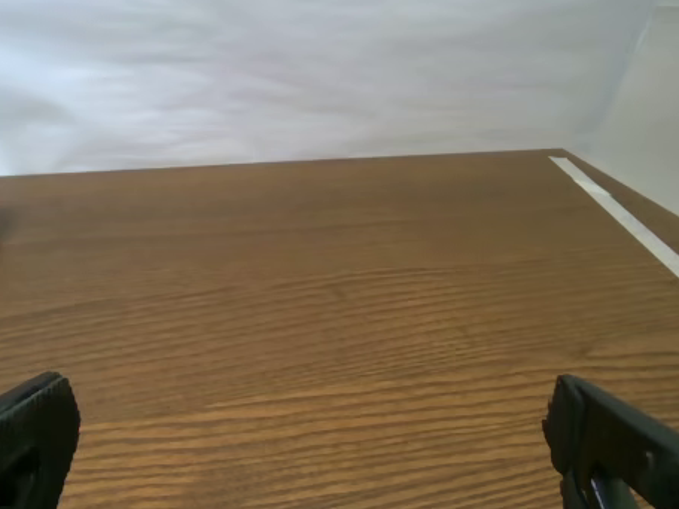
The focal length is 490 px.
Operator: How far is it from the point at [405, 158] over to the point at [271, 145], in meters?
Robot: Around 0.182 meters, point to point.
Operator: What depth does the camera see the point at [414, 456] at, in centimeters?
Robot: 28.2 centimeters, roughly.
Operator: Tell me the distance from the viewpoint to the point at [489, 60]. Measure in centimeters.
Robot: Its depth is about 62.7 centimeters.
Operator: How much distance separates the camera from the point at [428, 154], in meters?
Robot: Depth: 0.680 meters.
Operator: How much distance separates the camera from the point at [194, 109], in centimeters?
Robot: Estimated at 56.5 centimeters.
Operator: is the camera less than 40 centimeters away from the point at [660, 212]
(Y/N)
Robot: N
